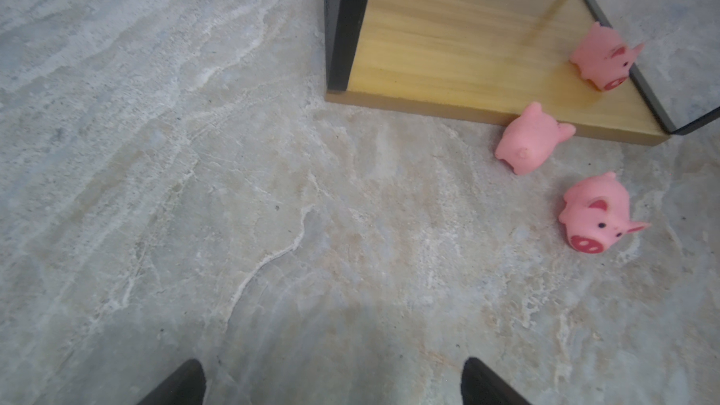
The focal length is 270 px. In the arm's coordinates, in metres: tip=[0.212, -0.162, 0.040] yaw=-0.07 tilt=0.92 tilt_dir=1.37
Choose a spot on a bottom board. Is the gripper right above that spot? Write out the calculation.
Bottom board: pixel (466, 55)
Where the gripper would land: (319, 369)
Error right in the picture ≈ 0.113 m
Error up in the picture ≈ 0.205 m
Picture right, in the arm's axes = (cos(yaw), sin(yaw)) = (cos(-0.07), sin(-0.07)) = (0.998, -0.070)
Picture up, in the arm's axes = (-sin(yaw), cos(yaw)) = (0.070, 0.998)
Move = error right * picture right + error up * picture up = 0.113 * (0.998, -0.070) + 0.205 * (0.070, 0.998) = (0.127, 0.197) m
Goal = tip + move = (0.212, -0.162) + (0.127, 0.197) = (0.339, 0.035) m
Distance to move = sqrt(0.127^2 + 0.197^2) = 0.234 m
Lined up (within 0.02 m)? 0.234 >= 0.02, so no
